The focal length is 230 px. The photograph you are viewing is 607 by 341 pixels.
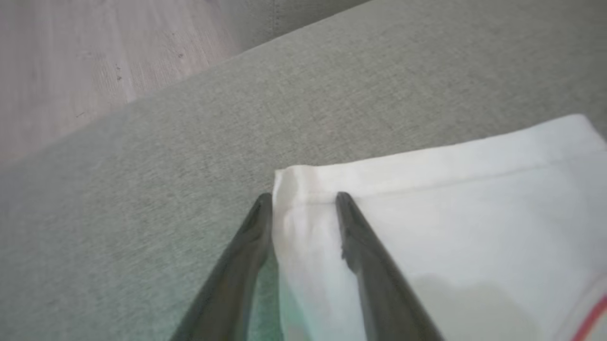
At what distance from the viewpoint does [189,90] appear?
4.87 inches

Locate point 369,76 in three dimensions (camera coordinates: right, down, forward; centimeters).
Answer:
(3.3, -5.2, 11.4)

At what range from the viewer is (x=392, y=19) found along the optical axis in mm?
129

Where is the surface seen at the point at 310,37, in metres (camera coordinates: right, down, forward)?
(0.004, -0.081, 0.130)

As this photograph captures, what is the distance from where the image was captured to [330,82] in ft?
0.38

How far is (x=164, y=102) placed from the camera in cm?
12.3

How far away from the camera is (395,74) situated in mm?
113

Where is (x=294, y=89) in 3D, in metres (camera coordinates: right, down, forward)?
(-0.004, -0.046, 0.116)

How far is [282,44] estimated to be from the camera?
0.426 ft

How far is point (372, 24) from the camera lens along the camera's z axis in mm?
129

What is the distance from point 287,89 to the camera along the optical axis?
117mm

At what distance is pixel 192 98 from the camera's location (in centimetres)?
12.1
